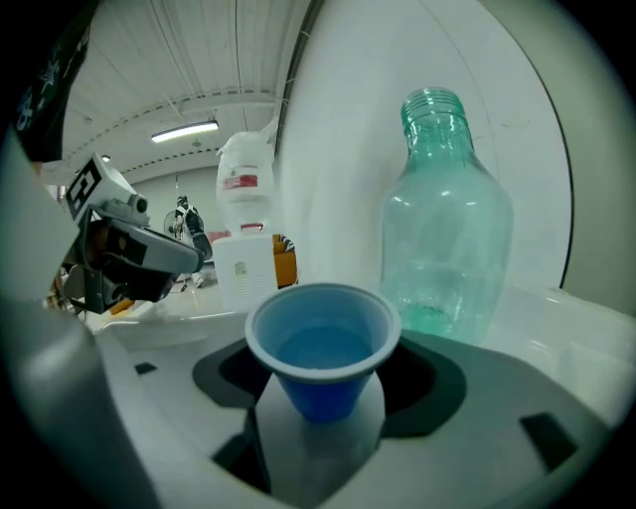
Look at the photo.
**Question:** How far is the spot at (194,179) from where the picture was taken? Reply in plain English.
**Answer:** It's 112.5 in away.

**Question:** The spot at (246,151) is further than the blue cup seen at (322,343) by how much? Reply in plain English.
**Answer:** I'd say 17.9 in.

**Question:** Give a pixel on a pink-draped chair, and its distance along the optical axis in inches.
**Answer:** I'd need a view that shows the pink-draped chair, and this one doesn't.

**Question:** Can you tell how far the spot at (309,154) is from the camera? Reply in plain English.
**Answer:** The depth is 34.5 in.

